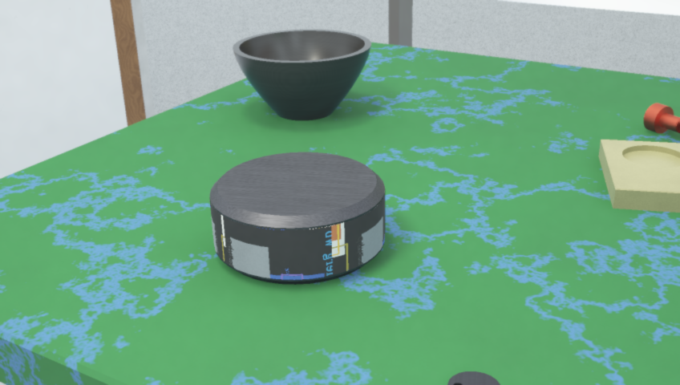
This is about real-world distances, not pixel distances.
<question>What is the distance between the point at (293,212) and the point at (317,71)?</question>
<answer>7.9 inches</answer>
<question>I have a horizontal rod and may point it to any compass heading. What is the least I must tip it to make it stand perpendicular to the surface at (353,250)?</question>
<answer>0°</answer>
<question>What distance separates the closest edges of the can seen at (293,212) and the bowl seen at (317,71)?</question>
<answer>4.8 inches</answer>
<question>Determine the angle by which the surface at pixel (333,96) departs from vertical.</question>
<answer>34°</answer>
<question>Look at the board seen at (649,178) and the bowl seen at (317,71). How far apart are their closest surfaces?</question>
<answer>6.7 inches</answer>
